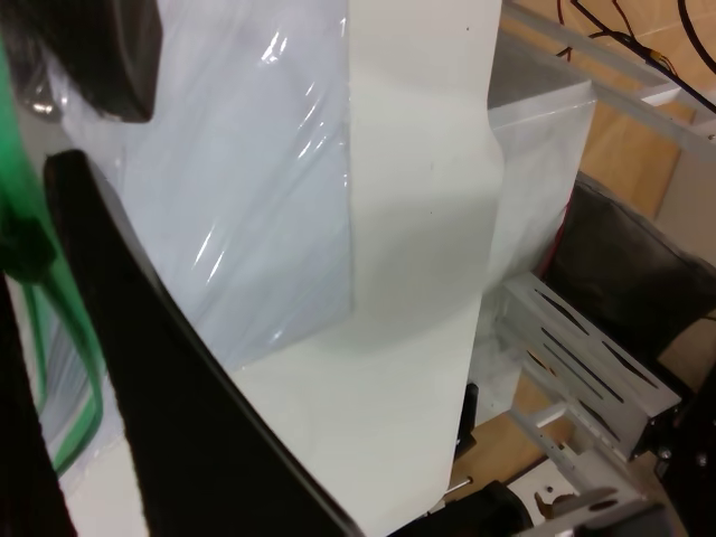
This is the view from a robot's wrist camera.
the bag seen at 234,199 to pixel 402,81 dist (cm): 10.3
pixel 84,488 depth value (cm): 37.1
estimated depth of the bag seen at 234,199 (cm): 32.2
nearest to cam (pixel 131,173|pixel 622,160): pixel 131,173
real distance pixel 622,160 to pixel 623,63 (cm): 101.0
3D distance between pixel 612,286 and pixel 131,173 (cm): 94.9
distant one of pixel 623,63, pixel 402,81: pixel 623,63
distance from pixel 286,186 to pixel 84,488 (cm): 19.9
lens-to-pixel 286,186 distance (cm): 33.6
